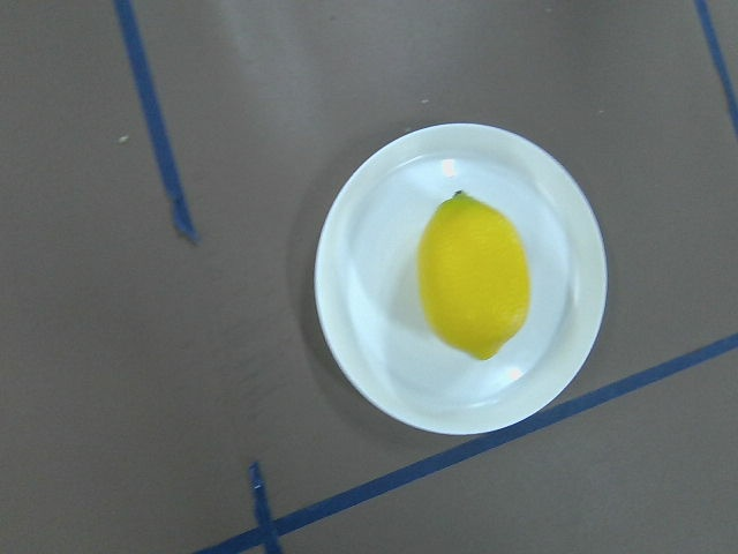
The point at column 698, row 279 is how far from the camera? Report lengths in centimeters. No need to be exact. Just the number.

38

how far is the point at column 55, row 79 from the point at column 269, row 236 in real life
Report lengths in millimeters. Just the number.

149

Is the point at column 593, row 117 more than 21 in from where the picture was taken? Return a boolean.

False

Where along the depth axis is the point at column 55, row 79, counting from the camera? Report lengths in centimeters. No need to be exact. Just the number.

30

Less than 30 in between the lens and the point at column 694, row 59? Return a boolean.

True

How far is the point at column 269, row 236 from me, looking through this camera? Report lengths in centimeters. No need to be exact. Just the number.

32

